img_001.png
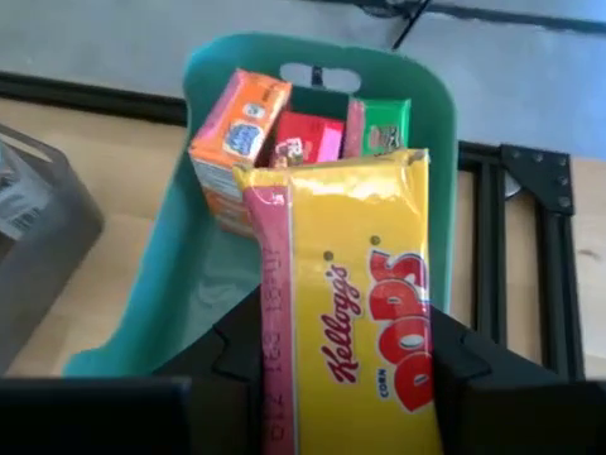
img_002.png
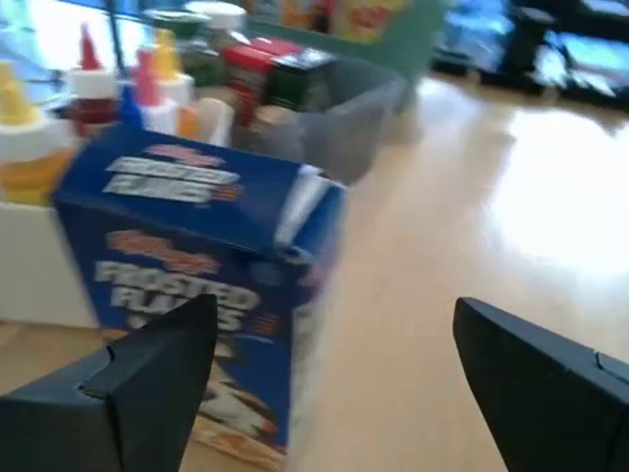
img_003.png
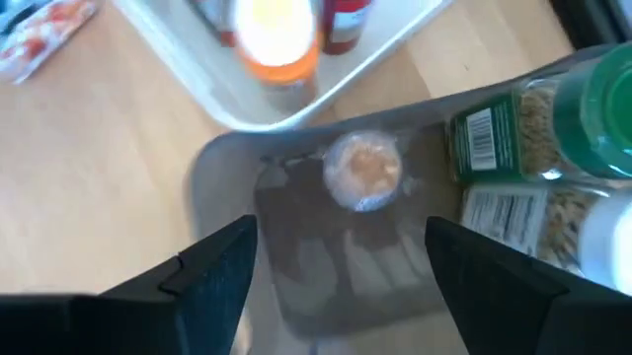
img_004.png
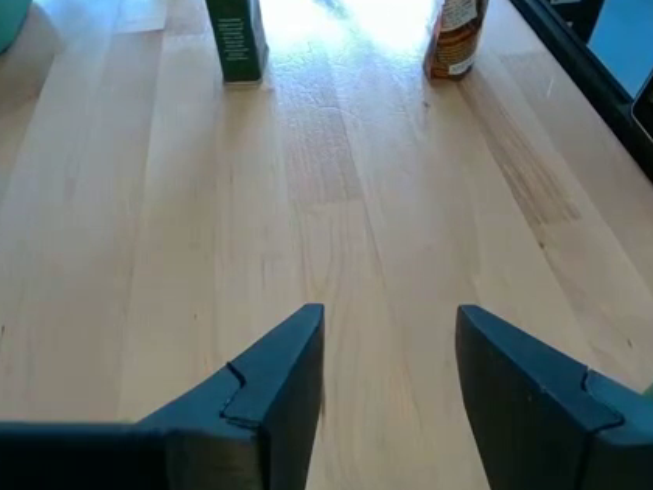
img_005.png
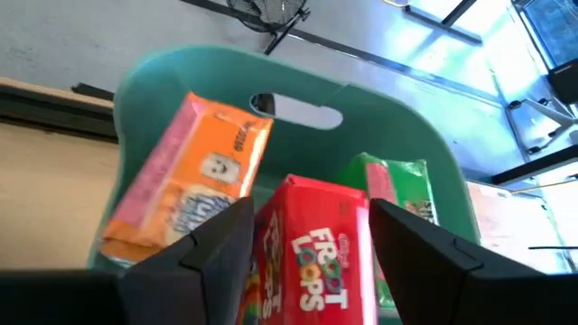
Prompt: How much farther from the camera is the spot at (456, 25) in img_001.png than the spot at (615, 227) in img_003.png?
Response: 1515 millimetres

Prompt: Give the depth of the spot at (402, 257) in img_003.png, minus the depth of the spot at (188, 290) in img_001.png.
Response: -118 millimetres

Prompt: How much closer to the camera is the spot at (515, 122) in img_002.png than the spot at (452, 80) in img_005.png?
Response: 1550 millimetres

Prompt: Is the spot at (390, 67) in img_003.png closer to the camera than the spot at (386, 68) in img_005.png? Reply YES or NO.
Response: YES

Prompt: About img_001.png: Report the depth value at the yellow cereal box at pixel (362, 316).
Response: roughly 69 millimetres

